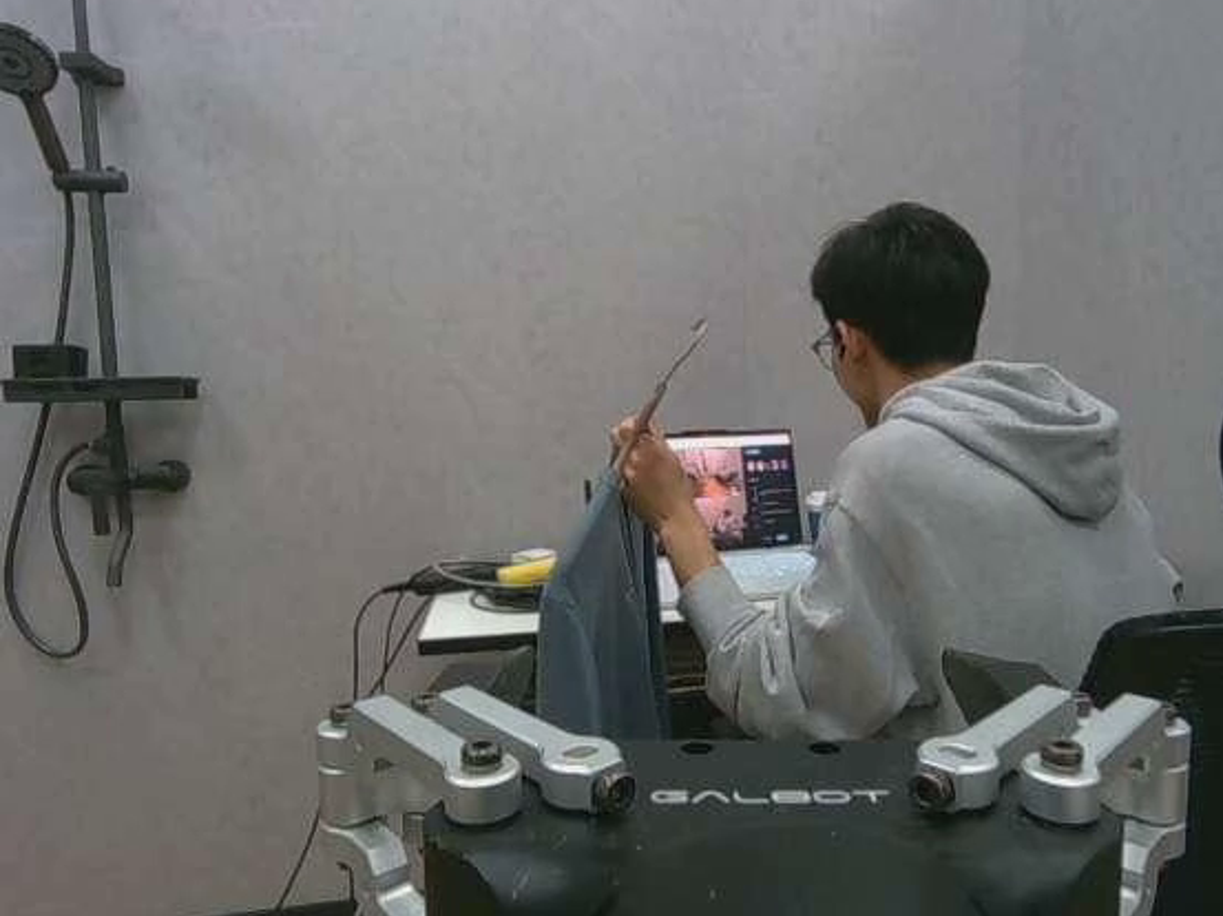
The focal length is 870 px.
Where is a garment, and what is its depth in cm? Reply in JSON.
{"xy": [985, 527], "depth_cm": 79.5}
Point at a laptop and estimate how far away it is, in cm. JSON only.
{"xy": [739, 470], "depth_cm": 165.2}
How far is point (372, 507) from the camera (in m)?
1.699
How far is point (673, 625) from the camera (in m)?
1.263
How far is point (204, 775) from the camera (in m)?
1.682
